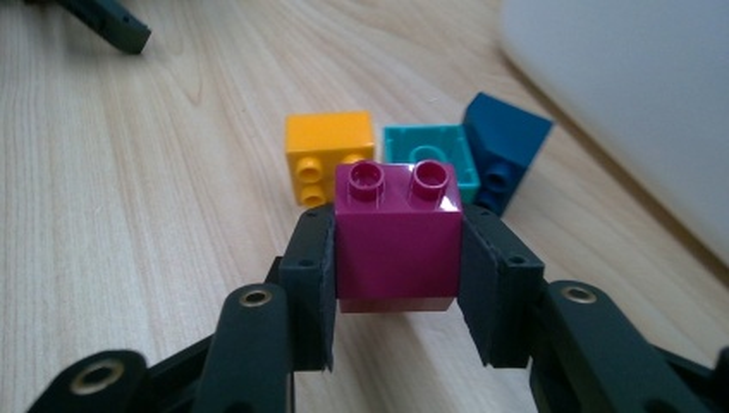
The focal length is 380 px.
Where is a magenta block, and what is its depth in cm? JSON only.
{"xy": [396, 234], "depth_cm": 8.4}
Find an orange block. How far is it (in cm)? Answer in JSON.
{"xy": [329, 155], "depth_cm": 13.3}
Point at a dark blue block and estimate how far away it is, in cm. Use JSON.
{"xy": [506, 141], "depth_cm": 13.3}
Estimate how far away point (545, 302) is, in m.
0.07
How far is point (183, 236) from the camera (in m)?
0.14
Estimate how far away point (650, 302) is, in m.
0.13
